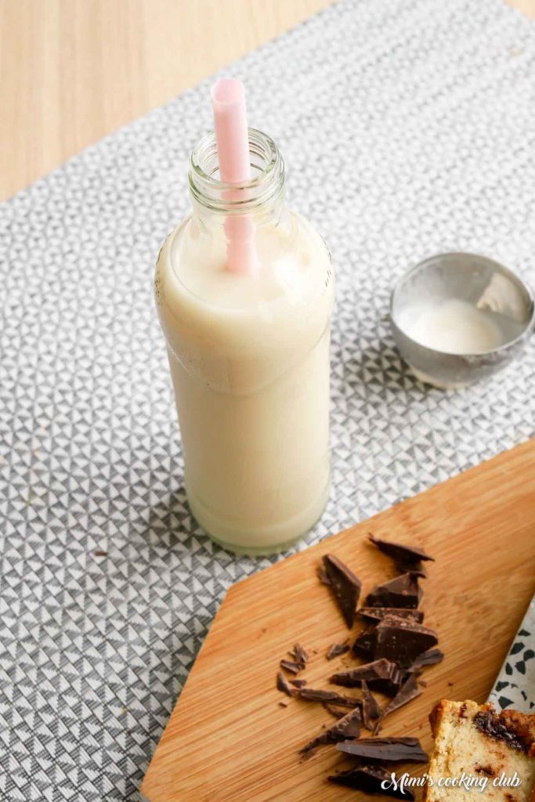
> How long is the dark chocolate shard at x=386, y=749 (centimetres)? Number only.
3.7
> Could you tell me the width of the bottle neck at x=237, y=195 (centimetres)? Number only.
3.7
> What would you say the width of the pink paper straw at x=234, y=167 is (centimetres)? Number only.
1.2
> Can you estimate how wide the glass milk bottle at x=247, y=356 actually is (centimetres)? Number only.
6.5
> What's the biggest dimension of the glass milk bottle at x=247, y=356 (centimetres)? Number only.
17.5
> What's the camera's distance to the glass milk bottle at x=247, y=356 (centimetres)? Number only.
61.2
